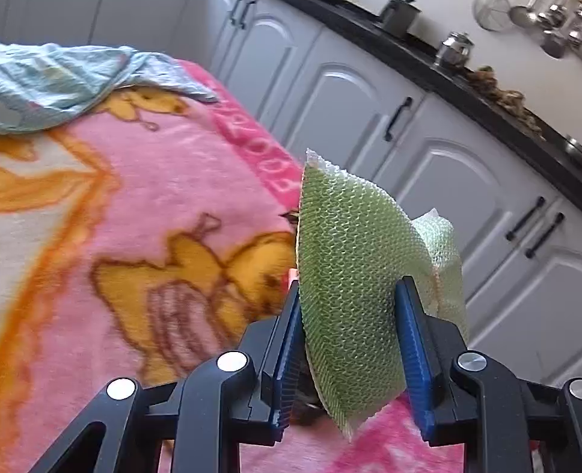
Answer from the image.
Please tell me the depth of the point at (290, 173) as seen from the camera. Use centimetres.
47.3 cm
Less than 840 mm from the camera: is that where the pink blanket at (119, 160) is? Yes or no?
Yes
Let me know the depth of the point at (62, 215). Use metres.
0.275 m
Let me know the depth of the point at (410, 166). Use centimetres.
87.3 cm
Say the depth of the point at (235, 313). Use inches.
11.2 in
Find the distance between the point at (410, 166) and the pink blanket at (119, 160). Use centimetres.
70.9 cm
